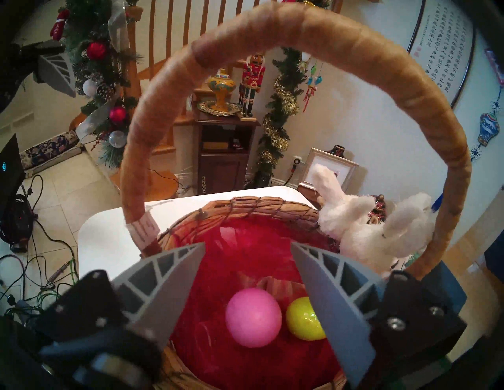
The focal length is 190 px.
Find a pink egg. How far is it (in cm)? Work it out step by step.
Location: (252, 312)
Edges: (253, 288), (253, 347)
Size in the image = 347 − 288 = 59 px
True size ≈ 3.8 cm
Depth = focal length × true size ÷ size in the image = 190 × 3.8 ÷ 59 = 12.2 cm
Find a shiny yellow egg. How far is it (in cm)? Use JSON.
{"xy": [303, 324], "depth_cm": 13.2}
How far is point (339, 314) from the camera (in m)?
0.065
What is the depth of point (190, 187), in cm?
143.5
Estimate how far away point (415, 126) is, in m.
0.926
